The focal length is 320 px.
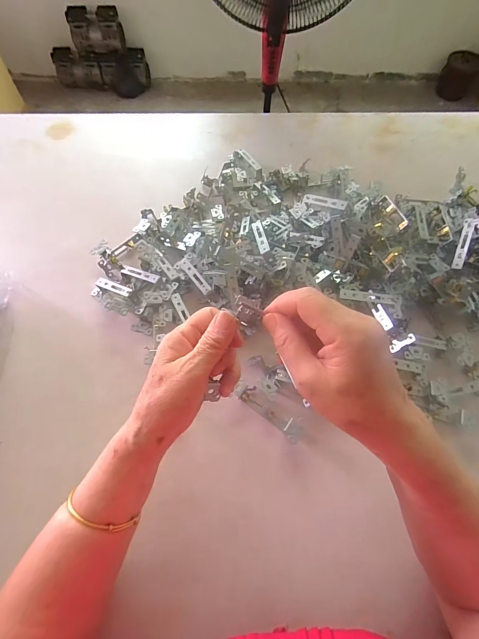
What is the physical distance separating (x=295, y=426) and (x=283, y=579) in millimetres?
160

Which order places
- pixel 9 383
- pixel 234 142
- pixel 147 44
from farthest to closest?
pixel 147 44, pixel 234 142, pixel 9 383

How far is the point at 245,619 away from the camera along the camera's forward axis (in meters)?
0.33

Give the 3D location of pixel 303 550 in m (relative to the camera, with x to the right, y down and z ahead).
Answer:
(0.071, 0.257, 0.352)

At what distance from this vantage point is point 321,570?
34.4cm

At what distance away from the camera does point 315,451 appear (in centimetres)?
38.8

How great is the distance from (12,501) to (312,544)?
13.94 inches

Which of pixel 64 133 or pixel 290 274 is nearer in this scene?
pixel 290 274

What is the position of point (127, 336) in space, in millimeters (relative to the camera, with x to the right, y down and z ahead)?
(-164, 24, 464)

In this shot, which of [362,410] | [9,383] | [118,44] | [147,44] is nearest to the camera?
[362,410]

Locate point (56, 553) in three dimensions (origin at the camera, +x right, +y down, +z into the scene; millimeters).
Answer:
(-150, 192, 259)

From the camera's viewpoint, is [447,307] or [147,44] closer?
[447,307]

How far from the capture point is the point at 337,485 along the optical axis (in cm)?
37.5

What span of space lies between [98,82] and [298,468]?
2.70 m

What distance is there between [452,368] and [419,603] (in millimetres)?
277

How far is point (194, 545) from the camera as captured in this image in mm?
359

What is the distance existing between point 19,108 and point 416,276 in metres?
2.47

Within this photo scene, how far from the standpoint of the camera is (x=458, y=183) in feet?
1.99

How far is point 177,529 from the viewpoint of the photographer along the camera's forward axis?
1.191ft

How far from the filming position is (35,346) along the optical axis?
456 mm

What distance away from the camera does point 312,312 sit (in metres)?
0.23

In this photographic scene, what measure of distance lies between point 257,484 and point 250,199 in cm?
44.8

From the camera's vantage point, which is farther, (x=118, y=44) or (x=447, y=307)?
(x=118, y=44)
